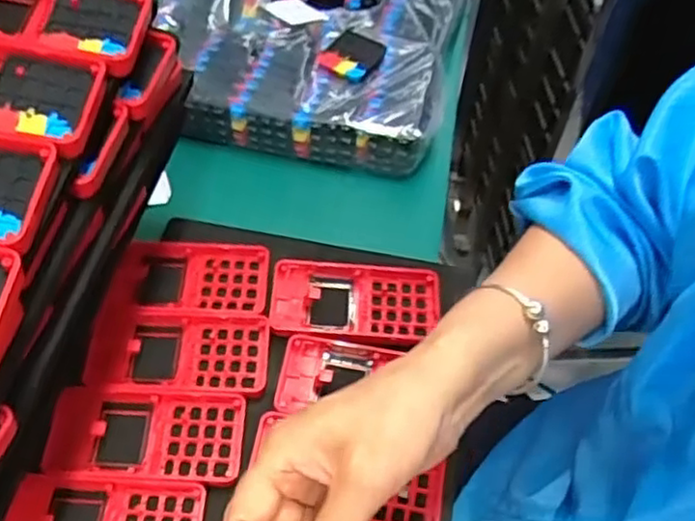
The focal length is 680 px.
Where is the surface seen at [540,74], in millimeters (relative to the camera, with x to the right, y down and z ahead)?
(282, -266, 1059)

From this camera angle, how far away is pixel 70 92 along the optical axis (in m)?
0.359

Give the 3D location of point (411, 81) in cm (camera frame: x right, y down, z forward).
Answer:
(5.5, -15.2, 62.4)

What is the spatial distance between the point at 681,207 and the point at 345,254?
252 mm

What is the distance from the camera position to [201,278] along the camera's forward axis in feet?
1.698

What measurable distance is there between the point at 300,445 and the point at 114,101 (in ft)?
0.698

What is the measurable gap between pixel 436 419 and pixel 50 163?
0.216 meters

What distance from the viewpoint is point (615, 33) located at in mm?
831

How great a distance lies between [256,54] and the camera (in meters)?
0.638

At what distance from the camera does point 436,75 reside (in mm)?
648

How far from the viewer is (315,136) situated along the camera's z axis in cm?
59.6

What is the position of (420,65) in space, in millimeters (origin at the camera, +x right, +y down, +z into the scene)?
(64, -169, 639)

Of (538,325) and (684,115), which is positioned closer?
(538,325)

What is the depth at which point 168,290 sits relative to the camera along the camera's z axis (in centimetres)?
51.9

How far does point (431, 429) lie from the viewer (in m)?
0.307

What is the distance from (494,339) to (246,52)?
403mm

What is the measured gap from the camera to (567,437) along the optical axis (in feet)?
1.722

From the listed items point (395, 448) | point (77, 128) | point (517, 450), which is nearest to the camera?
point (395, 448)

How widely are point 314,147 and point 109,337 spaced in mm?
241

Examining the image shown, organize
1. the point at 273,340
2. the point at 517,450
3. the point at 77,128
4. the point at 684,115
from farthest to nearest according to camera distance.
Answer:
the point at 517,450
the point at 273,340
the point at 684,115
the point at 77,128

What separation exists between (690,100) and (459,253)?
1054 mm

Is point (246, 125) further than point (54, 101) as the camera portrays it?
Yes

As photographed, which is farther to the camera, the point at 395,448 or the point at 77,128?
the point at 77,128
